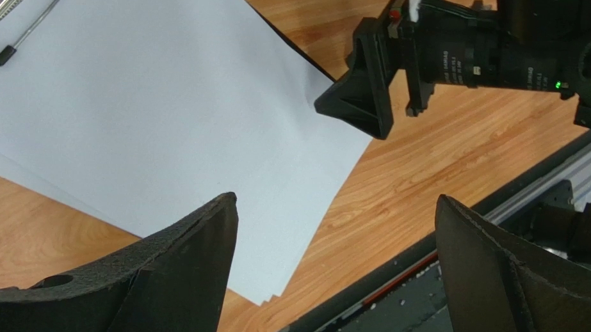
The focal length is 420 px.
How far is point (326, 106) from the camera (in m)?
0.373
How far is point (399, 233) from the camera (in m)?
0.489
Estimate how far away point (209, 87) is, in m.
0.358
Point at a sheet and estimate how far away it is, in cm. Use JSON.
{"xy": [145, 104], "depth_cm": 33.1}
